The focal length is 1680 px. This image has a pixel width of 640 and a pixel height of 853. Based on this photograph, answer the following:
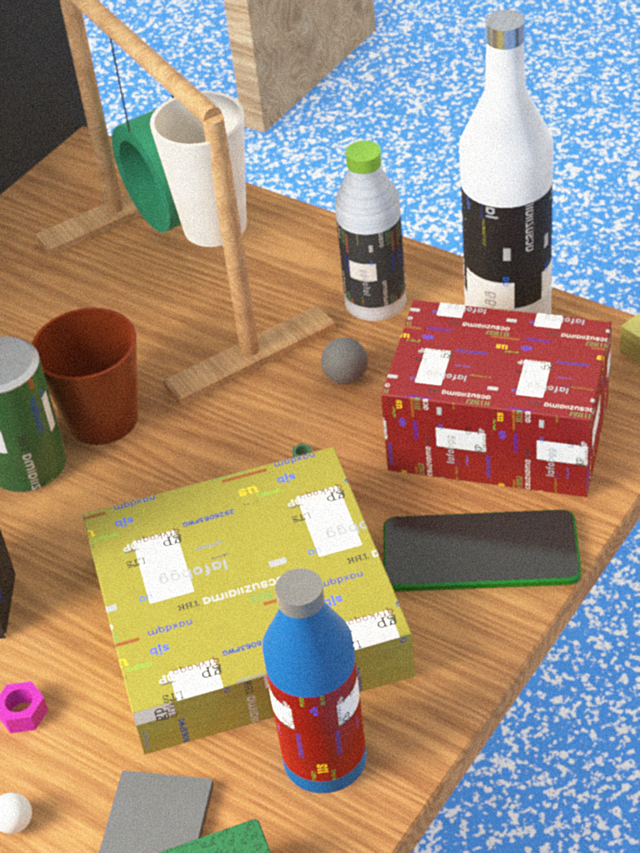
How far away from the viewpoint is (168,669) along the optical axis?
1190mm

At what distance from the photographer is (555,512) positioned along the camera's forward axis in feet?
4.328

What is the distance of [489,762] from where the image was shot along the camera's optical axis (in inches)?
83.98

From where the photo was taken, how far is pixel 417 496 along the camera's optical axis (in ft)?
4.447

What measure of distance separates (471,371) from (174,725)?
36.4 cm

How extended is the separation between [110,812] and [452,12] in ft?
8.232

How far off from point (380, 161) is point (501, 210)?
116 millimetres

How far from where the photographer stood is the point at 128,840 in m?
1.145

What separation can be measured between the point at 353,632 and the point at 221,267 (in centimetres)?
49.8

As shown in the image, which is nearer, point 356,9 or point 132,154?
point 132,154

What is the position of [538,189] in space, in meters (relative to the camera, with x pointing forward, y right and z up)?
(1.364, 0.178, 0.192)

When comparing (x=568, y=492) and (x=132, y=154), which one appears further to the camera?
(x=132, y=154)

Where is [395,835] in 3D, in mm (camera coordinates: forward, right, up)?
(1139, 51, -277)

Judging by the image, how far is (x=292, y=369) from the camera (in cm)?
147.4

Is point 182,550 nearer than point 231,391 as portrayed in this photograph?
Yes

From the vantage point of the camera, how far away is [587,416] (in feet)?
4.195

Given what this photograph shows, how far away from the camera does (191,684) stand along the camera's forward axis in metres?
1.179

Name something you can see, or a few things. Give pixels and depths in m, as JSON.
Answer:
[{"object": "ball", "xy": [344, 361], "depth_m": 1.425}, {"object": "cup", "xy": [197, 164], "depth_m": 1.328}]
